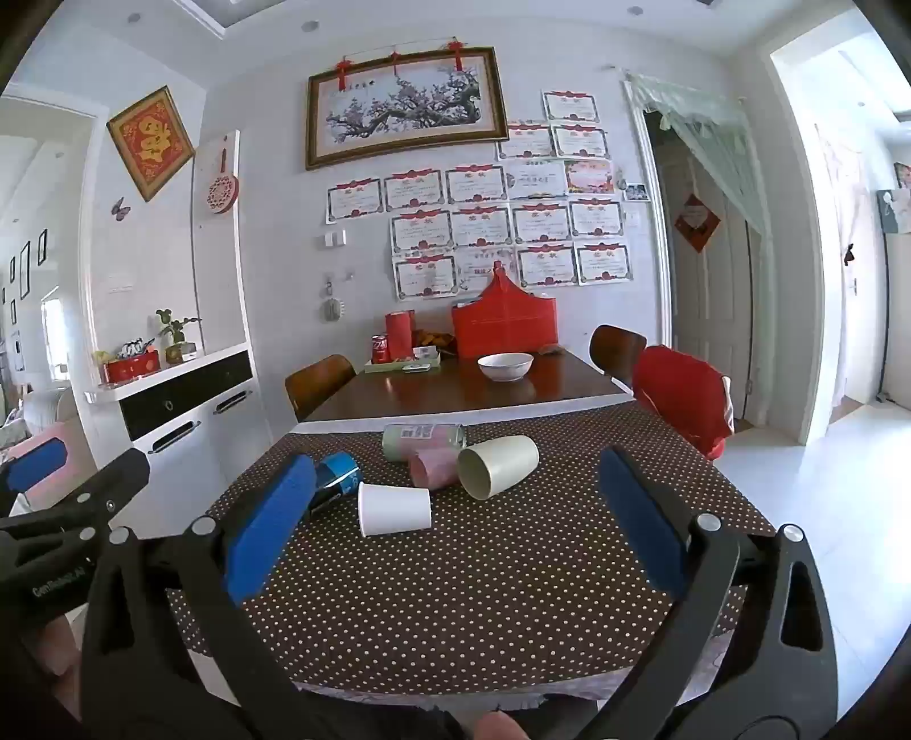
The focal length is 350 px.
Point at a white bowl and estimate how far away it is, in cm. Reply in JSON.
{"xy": [520, 361], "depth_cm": 110.0}
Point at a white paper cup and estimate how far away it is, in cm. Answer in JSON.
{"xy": [491, 466], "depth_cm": 44.0}
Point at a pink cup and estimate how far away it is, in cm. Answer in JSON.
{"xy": [434, 466], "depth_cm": 48.4}
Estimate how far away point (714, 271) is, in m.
1.895
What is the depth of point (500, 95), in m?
1.346
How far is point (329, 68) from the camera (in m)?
1.329
